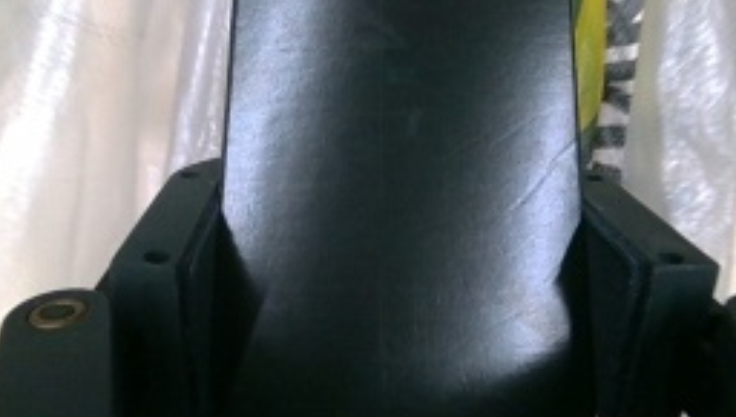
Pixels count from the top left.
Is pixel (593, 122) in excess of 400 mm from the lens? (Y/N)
N

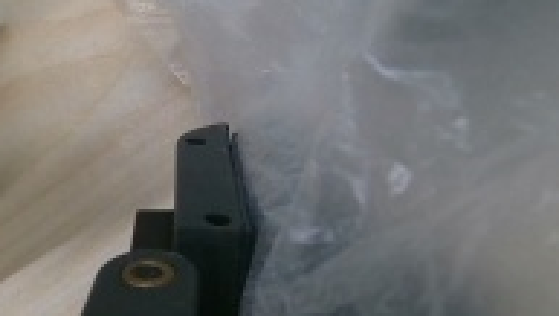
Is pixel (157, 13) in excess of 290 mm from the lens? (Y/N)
N

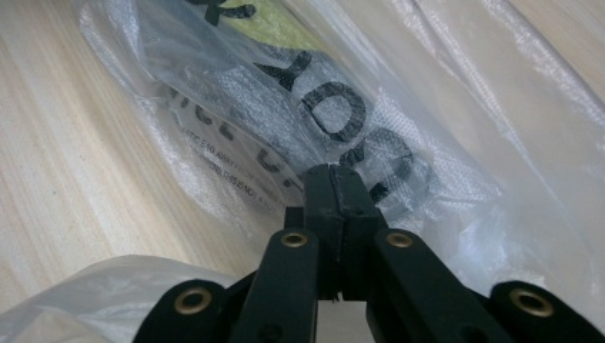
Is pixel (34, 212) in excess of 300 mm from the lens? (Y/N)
N

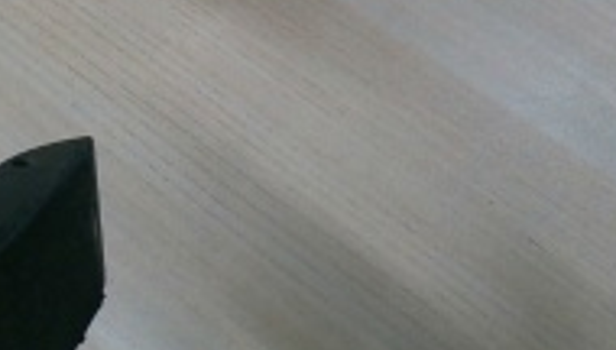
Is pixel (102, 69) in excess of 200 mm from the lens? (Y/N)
N

